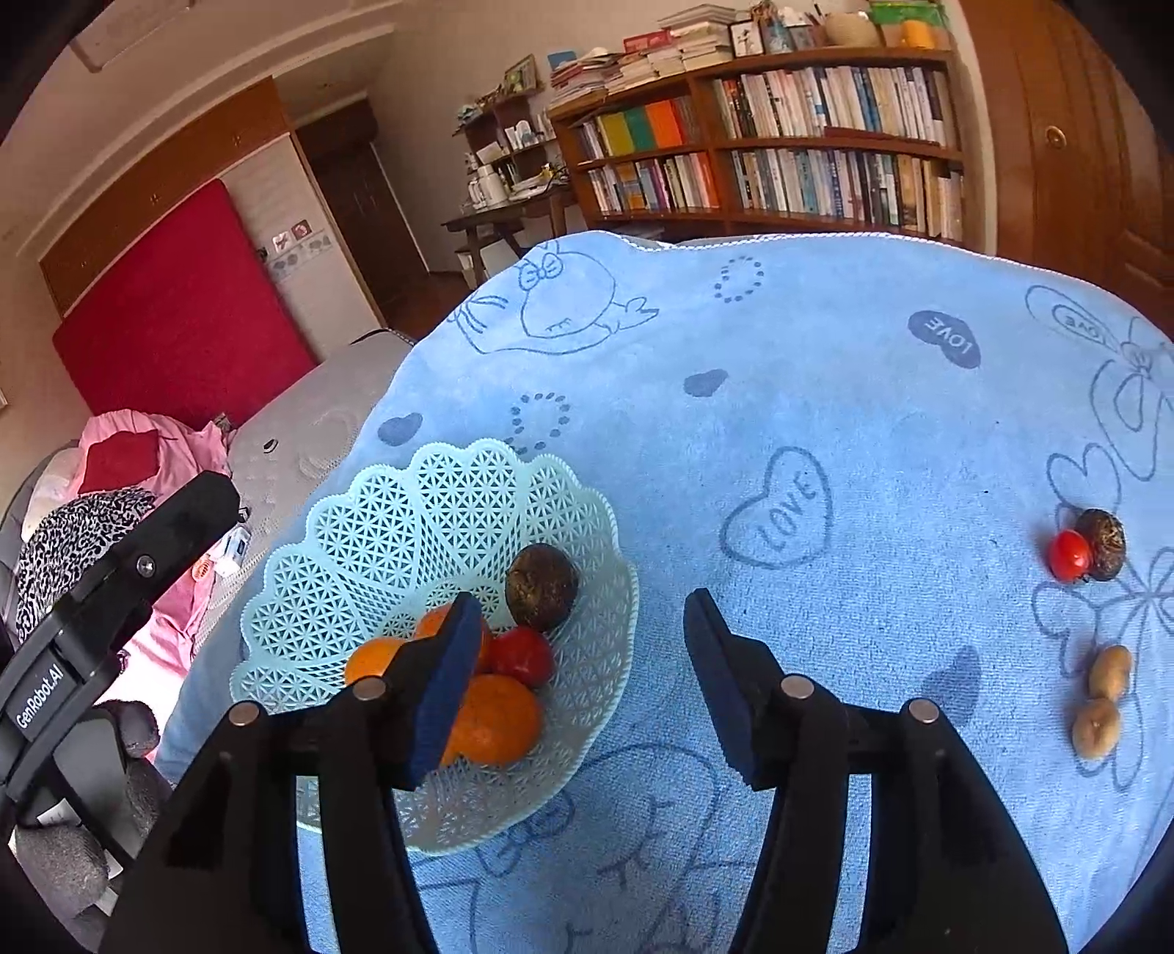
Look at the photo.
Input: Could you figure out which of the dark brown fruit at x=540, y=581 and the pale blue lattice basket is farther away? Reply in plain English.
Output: Of the dark brown fruit at x=540, y=581 and the pale blue lattice basket, the camera is farther from the pale blue lattice basket.
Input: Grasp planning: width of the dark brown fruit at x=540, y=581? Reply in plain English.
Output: Side to side, the width of the dark brown fruit at x=540, y=581 is about 3.3cm.
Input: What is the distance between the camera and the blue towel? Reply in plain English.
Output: The camera sees the blue towel at a depth of 23.6cm.
